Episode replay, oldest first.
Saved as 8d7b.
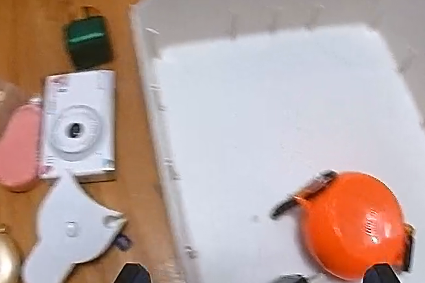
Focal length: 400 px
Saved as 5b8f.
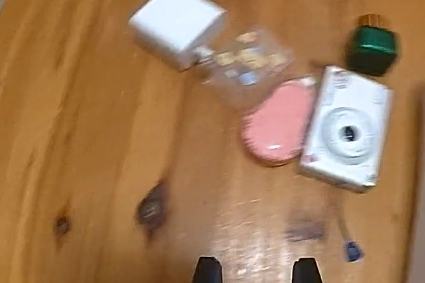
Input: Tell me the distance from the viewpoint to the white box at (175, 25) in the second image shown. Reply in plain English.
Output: Maybe 29.2 cm.
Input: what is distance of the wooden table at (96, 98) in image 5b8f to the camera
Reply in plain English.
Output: Somewhere near 30.1 cm.
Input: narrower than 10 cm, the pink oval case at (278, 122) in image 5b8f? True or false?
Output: true
